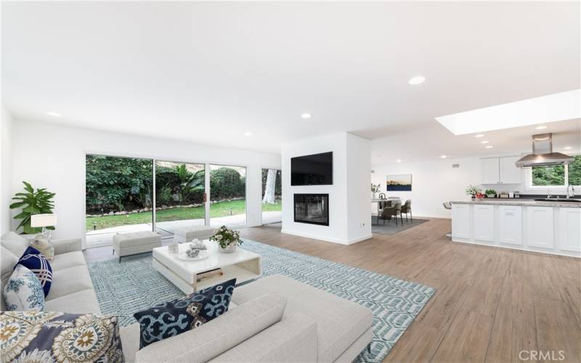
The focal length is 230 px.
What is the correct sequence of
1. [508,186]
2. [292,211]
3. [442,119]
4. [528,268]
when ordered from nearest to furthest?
[528,268]
[442,119]
[292,211]
[508,186]

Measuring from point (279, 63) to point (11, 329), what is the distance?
96.5 inches

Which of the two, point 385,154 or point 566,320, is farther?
point 385,154

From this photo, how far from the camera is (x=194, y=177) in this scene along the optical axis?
261 inches

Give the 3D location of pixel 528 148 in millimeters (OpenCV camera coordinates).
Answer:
(7406, -1029, 7316)

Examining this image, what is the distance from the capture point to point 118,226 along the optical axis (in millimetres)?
5602

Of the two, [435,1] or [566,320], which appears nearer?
[435,1]

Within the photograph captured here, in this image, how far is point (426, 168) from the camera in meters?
10.0

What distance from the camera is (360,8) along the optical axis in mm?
1629

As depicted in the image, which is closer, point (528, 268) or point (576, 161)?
point (528, 268)

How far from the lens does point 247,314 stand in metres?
1.13

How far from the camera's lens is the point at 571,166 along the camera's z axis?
7.30 metres

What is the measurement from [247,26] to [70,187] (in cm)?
518

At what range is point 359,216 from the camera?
5449 mm

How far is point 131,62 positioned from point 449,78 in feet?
11.1

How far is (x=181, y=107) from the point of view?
11.8 ft

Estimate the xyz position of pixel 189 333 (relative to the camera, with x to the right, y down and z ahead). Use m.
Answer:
(-0.42, 0.64, 0.99)

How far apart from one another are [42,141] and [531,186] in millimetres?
13101

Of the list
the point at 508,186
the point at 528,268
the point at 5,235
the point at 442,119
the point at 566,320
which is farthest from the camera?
the point at 508,186

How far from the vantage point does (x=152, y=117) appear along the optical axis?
415cm

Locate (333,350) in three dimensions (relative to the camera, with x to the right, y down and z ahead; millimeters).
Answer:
(245, 958, 1333)

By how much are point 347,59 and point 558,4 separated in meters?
1.45

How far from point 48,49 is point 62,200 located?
3.80 m
